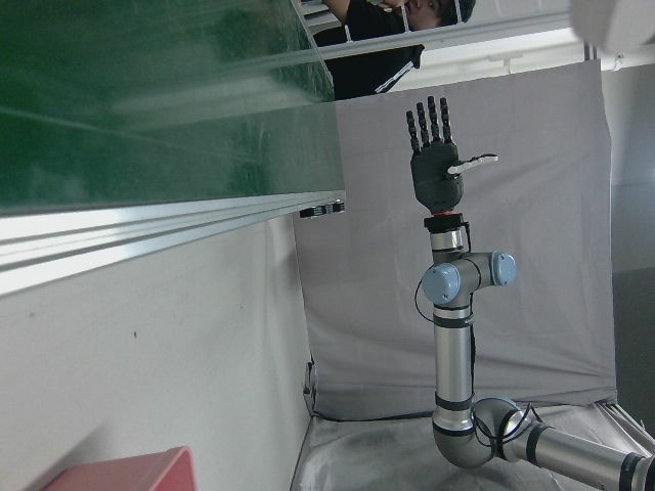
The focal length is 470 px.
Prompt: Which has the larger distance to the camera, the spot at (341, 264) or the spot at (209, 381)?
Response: spot at (341, 264)

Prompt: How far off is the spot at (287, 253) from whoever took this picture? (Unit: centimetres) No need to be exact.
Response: 135

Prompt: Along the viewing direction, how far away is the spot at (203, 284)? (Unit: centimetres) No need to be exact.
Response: 72

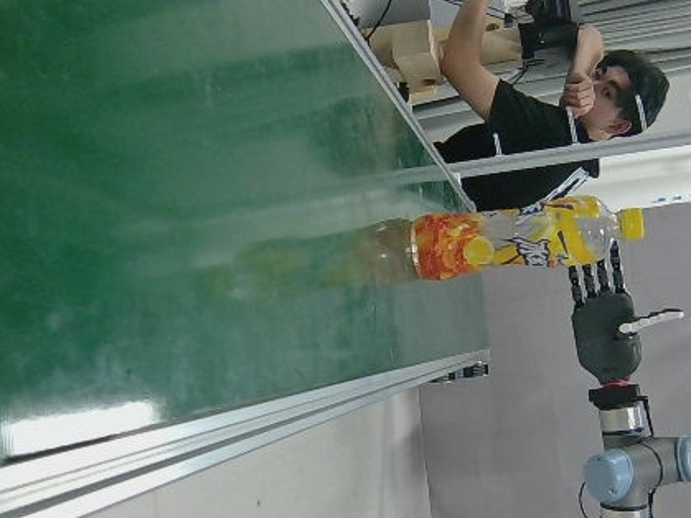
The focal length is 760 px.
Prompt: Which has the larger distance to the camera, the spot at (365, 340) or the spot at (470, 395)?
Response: spot at (470, 395)

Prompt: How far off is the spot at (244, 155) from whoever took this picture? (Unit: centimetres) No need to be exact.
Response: 34

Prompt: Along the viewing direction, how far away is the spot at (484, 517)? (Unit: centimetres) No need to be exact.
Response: 165

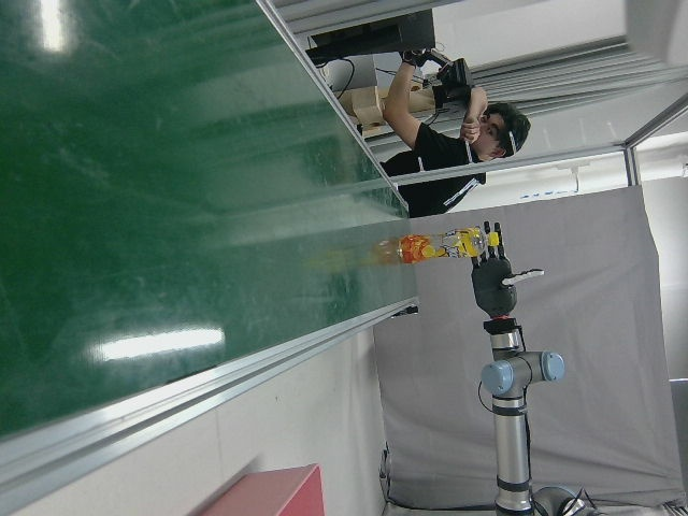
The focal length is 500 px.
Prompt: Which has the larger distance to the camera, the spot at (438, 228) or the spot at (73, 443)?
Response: spot at (438, 228)

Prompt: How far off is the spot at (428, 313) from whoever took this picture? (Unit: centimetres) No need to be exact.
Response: 170

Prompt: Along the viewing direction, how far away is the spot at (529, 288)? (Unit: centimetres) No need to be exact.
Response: 163

